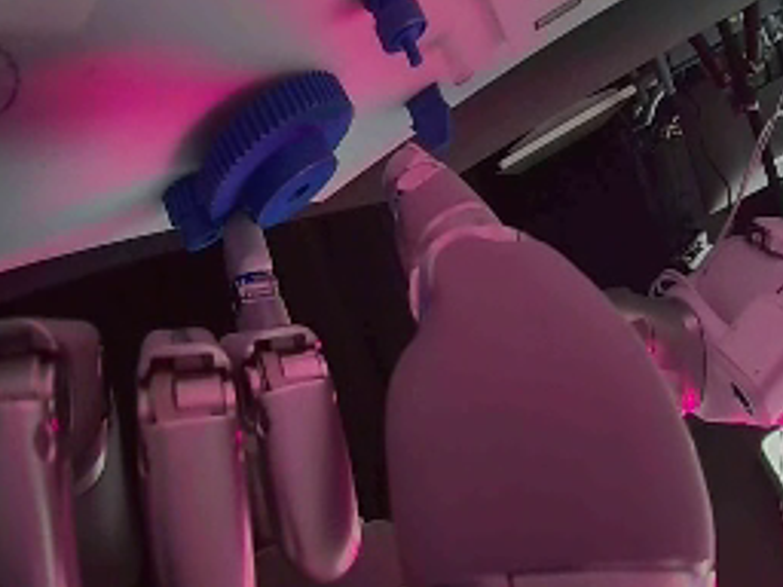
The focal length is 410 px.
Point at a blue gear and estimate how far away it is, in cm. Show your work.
Position in the image: (276, 151)
Opposite edges: (185, 243), (340, 87)
Size in the image = √((340 − 185)² + (243 − 87)²) = 220 px
Real size ≈ 7.5 cm
Depth = focal length × real size / size in the image = 410 × 7.5 / 220 = 14.0 cm
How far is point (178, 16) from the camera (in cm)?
7.9
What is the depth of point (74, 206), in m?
0.12
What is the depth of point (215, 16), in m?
0.09
